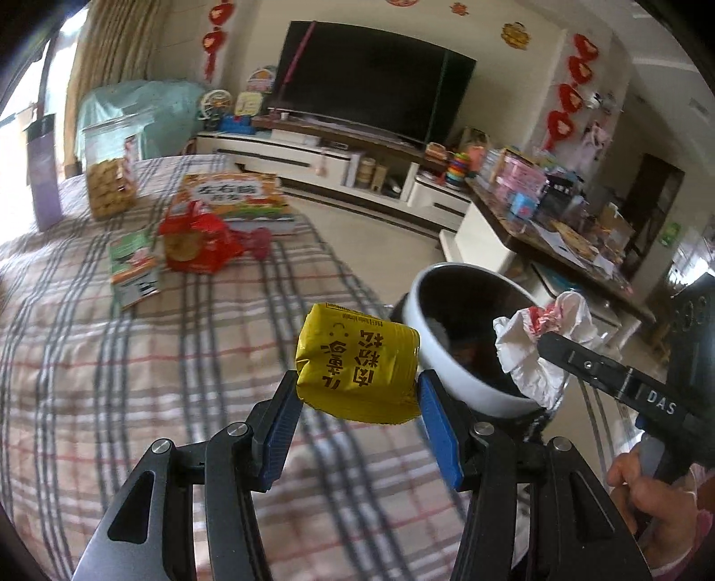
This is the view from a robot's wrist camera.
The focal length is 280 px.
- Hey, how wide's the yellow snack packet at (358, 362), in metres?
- 0.051 metres
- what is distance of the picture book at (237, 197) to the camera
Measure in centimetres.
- 32.3 centimetres
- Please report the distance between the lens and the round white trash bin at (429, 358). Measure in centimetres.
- 22.4 centimetres
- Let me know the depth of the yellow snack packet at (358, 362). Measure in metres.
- 0.108 metres
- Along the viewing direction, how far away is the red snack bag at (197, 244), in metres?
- 0.214 metres
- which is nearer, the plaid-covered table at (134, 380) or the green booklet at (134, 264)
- the plaid-covered table
